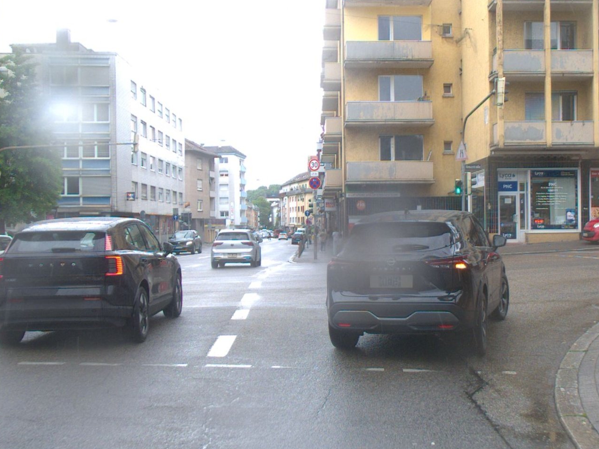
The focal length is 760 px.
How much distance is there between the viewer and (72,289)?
876cm

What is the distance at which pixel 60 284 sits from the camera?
28.5 feet

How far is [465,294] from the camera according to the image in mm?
7919

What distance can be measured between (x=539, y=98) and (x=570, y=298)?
71.0ft

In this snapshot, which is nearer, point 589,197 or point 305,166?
point 589,197

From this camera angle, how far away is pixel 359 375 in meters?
7.98

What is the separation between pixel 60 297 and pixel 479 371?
4680mm

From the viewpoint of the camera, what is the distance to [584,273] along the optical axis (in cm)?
1748

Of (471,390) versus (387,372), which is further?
(387,372)

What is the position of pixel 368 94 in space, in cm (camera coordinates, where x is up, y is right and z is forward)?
(642, 359, 3934)

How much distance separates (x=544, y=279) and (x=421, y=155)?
87.8ft

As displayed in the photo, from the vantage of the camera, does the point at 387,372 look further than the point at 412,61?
No

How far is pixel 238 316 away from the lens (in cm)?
1212

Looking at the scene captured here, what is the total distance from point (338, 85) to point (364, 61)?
6490 mm

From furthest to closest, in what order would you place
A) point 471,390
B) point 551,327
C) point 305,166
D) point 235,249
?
1. point 305,166
2. point 235,249
3. point 551,327
4. point 471,390

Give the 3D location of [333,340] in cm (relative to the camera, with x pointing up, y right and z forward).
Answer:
(-119, 36, 818)

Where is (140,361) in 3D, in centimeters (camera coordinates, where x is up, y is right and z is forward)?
(-144, -175, 849)

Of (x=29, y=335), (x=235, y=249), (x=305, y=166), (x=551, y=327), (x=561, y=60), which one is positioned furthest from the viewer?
(x=305, y=166)

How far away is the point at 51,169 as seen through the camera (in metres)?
44.9

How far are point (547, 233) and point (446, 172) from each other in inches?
292

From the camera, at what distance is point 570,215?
110 ft

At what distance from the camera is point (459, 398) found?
7.73 metres

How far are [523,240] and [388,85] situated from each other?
45.3 feet
